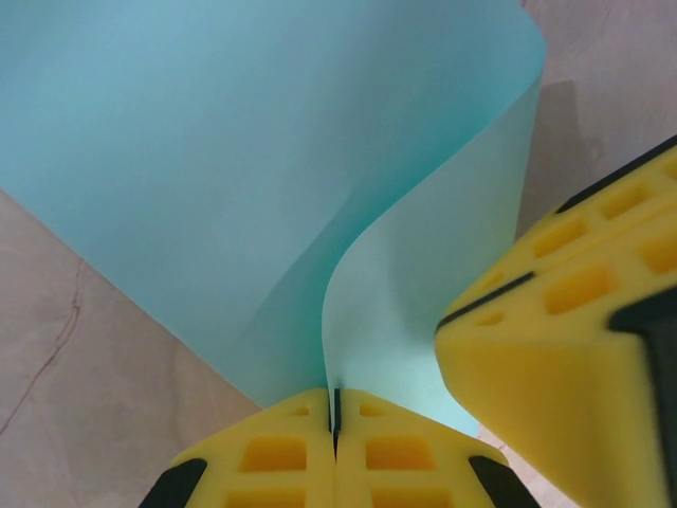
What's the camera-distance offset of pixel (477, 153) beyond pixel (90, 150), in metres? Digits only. 0.024
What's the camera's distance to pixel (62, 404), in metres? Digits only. 0.075
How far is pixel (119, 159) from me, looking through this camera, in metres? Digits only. 0.070
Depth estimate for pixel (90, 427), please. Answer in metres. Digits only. 0.078
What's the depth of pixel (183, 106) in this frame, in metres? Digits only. 0.072
